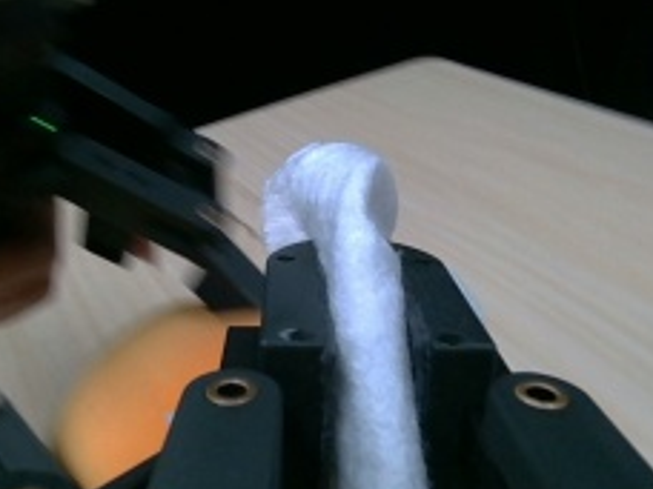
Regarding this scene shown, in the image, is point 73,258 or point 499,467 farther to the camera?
point 73,258

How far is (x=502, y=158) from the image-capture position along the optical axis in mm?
486

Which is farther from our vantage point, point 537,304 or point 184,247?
point 537,304

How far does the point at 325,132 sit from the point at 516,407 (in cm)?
49.8

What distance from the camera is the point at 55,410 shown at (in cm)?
30.3

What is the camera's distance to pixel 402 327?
89 mm

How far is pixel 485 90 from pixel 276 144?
8.42 inches

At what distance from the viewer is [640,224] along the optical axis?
15.76 inches

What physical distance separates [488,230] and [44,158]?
30.2cm

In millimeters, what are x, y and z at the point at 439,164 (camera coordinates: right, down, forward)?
(87, -62, 488)

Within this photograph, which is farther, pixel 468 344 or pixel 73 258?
pixel 73 258

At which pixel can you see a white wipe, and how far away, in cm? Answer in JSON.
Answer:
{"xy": [353, 318], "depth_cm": 8.8}

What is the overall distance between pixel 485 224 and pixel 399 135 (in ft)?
0.498

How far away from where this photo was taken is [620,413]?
28.1cm

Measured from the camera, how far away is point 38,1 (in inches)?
5.61

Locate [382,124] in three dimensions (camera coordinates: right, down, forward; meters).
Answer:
(0.049, -0.107, 0.557)

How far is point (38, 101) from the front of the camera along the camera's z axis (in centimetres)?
16.8

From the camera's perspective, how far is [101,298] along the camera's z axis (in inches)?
14.73
